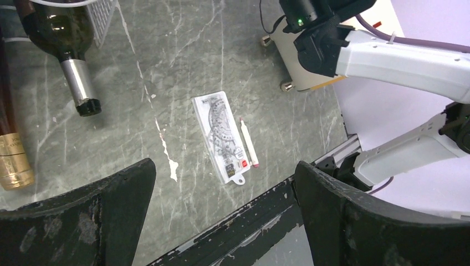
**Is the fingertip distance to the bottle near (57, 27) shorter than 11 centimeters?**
Nope.

